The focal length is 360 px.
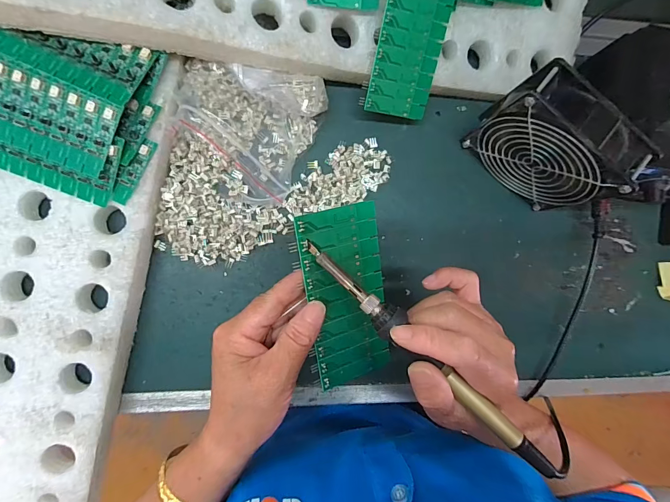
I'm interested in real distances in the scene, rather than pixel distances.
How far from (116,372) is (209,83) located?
279 millimetres

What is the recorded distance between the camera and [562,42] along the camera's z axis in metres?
0.356

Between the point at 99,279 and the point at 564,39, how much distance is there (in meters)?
0.499

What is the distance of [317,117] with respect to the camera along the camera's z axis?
36.8 centimetres

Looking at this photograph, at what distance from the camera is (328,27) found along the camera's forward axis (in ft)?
1.047

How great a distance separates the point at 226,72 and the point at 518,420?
0.403 metres

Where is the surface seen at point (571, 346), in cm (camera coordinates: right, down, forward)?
(26.4, 10.7, 39.7)

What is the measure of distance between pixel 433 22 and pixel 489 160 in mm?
142

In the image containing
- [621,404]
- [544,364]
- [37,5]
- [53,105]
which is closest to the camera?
[37,5]

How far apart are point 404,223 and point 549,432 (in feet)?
0.751

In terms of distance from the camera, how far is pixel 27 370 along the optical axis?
0.996 feet

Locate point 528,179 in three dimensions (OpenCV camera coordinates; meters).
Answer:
(0.193, -0.071, 0.355)

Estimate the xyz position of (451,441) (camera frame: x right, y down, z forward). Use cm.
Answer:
(9.3, 15.3, 28.5)

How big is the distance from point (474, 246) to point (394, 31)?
23.0 centimetres

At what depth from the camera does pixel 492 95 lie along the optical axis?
360mm

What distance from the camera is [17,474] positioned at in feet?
0.987

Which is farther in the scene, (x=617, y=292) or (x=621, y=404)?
(x=621, y=404)

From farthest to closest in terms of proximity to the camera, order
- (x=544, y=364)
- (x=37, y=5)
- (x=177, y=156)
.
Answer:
(x=544, y=364), (x=177, y=156), (x=37, y=5)

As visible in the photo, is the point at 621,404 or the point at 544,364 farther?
the point at 621,404

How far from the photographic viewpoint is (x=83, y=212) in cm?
31.1

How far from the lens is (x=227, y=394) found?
23.0 cm

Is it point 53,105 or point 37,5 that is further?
point 53,105

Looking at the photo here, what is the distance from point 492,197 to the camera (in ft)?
1.277
